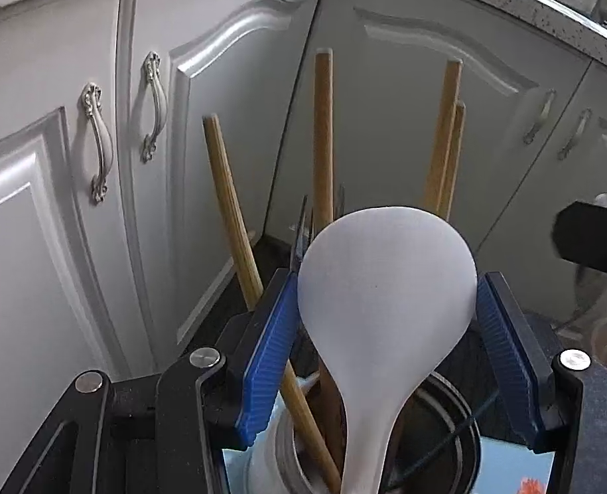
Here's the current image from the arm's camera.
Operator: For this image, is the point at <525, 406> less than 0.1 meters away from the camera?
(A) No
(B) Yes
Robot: B
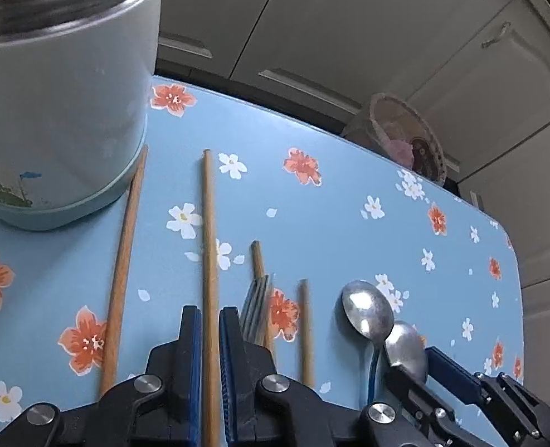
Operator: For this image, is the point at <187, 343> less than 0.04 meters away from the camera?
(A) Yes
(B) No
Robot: B
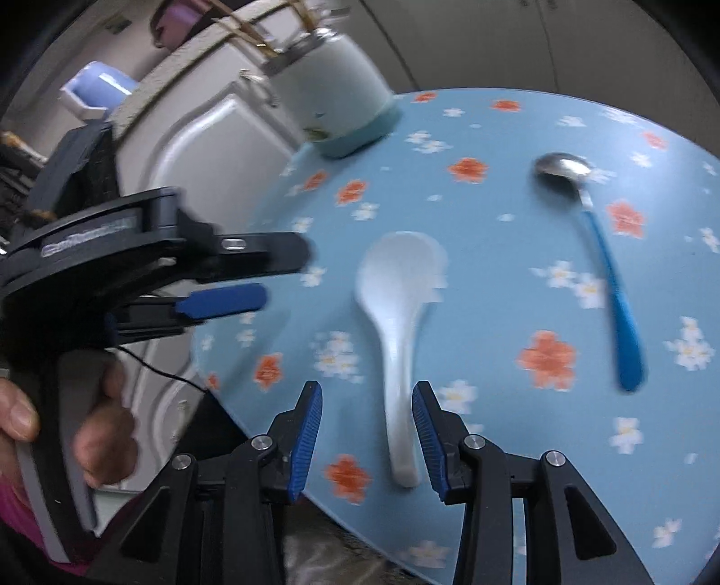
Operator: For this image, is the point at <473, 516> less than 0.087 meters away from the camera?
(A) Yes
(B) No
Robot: A
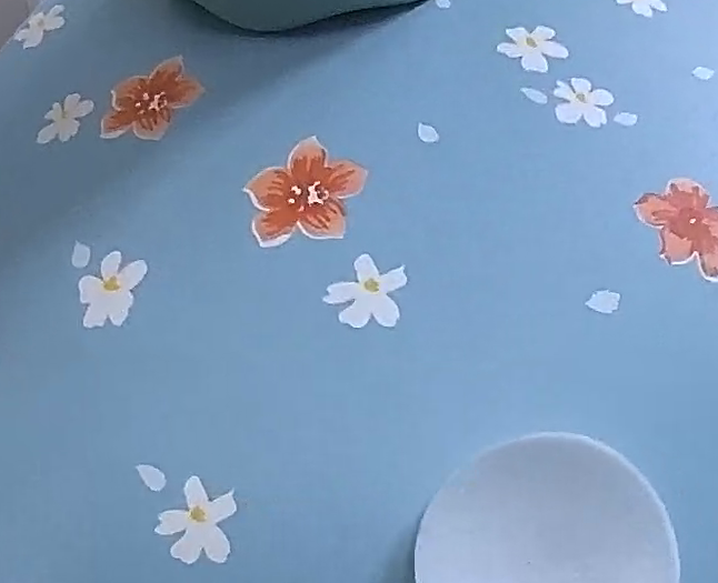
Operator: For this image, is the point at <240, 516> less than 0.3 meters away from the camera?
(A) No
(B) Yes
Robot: B
